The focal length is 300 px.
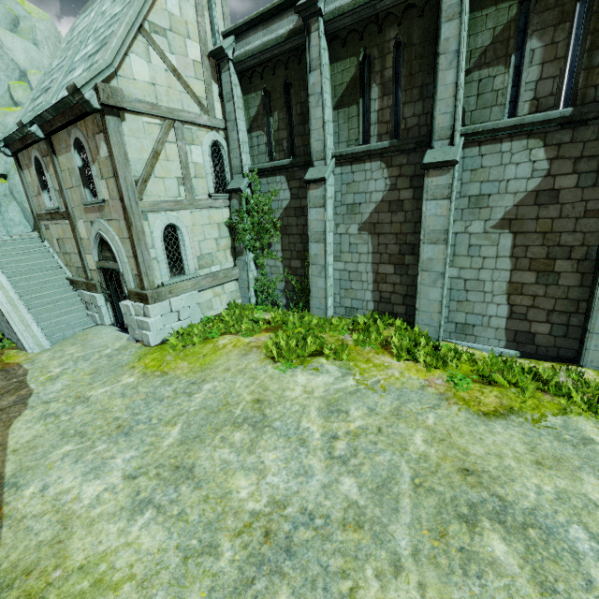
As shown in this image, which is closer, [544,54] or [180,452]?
[180,452]

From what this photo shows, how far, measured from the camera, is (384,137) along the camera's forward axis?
28.9 feet

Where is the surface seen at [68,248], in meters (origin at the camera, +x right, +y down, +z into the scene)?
(-9.70, -2.14, 12.59)

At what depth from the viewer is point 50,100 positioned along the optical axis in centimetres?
1042

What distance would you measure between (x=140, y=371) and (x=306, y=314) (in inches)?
212

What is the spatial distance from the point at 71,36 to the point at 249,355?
16204 mm

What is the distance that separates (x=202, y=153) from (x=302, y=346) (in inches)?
317

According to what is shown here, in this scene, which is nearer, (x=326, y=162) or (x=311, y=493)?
(x=311, y=493)

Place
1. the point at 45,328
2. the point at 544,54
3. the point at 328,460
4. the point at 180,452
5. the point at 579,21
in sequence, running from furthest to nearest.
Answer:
the point at 45,328 → the point at 579,21 → the point at 544,54 → the point at 180,452 → the point at 328,460

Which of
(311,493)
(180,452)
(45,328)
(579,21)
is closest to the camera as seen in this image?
(311,493)

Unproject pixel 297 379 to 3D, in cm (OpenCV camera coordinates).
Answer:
(-6, 194, 727)

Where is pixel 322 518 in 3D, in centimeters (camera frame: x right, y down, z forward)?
(32, 308, 420)

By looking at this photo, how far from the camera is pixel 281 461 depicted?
206 inches

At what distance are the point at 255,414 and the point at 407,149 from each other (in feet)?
26.5

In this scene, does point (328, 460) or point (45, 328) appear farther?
point (45, 328)

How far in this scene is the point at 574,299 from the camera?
7113 mm

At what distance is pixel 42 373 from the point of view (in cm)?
898

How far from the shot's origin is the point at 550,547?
341cm

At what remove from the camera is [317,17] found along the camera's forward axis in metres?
8.48

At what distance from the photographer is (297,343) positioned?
27.9 feet

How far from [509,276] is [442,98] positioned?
4.79 meters

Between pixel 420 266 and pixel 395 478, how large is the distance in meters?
5.72

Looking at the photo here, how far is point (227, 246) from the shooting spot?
40.8 feet
